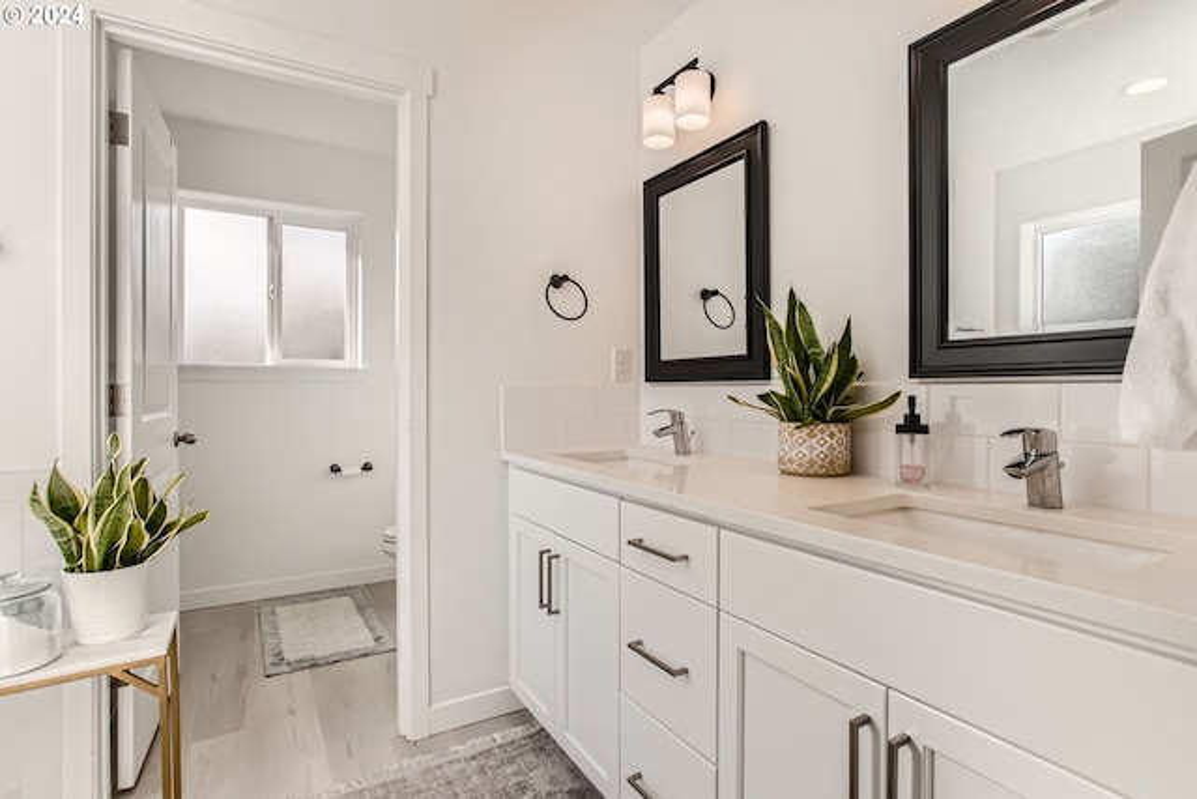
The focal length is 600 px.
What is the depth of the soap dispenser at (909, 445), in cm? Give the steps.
Endpoints: (912, 394), (912, 486)
True size: about 19.8 cm
Apparent size = 486 - 394 = 92 px
Depth = focal length * true size / apparent size = 600 * 19.8 / 92 = 129.1 cm
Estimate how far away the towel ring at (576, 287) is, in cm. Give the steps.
Endpoints: (566, 274), (567, 322)
True size: about 16.7 cm
Apparent size = sqrt((567 - 566)^2 + (322 - 274)^2) = 48 px
Depth = focal length * true size / apparent size = 600 * 16.7 / 48 = 208.8 cm
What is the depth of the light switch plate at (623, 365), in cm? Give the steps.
Endpoints: (622, 348), (621, 382)
True size: about 12.5 cm
Apparent size = sqrt((622 - 621)^2 + (382 - 348)^2) = 34 px
Depth = focal length * true size / apparent size = 600 * 12.5 / 34 = 220.6 cm
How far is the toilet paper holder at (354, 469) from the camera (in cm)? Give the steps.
Endpoints: (328, 469), (374, 467)
True size: about 24.6 cm
Apparent size = sqrt((374 - 328)^2 + (469 - 467)^2) = 46 px
Depth = focal length * true size / apparent size = 600 * 24.6 / 46 = 320.9 cm
